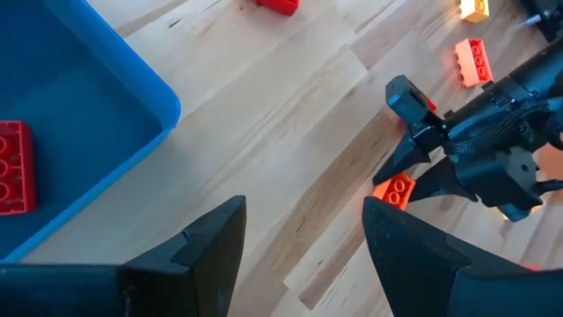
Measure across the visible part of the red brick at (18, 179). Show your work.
Physical size: about 6.6 cm
Endpoints: (18, 121), (18, 213)
Apparent size = 213 - 121 = 92 px
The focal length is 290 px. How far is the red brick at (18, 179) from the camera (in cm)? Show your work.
Distance from the camera = focal length * physical size / apparent size = 290 * 6.6 / 92 = 20.8 cm
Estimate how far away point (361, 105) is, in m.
0.346
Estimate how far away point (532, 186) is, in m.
0.246
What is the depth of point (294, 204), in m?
0.296
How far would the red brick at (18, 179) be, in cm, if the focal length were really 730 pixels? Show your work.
Distance from the camera = focal length * physical size / apparent size = 730 * 6.6 / 92 = 52.4 cm
